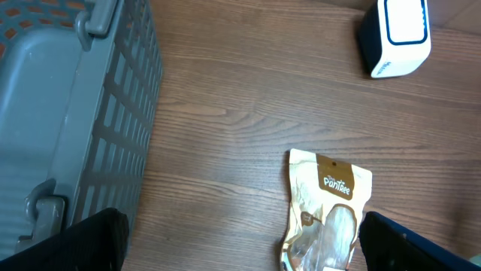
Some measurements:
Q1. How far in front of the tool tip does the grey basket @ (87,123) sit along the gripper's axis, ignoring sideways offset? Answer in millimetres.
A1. 67 millimeters.

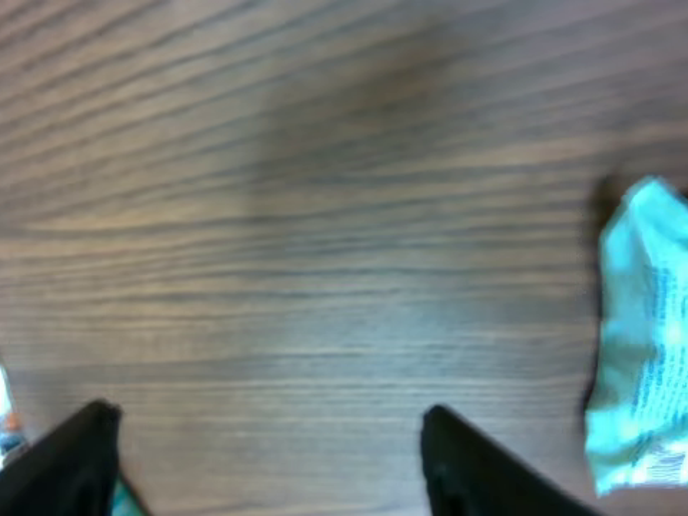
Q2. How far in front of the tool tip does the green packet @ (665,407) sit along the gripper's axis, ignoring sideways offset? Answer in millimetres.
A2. 43 millimeters.

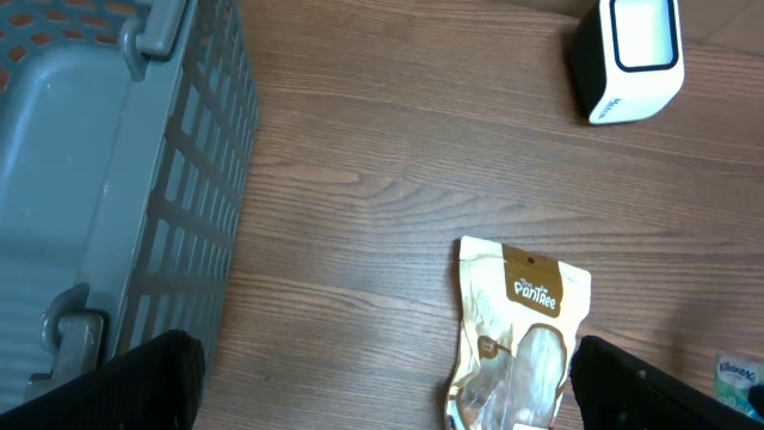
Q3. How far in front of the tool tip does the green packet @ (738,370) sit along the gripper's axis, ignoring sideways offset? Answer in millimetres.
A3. 193 millimeters.

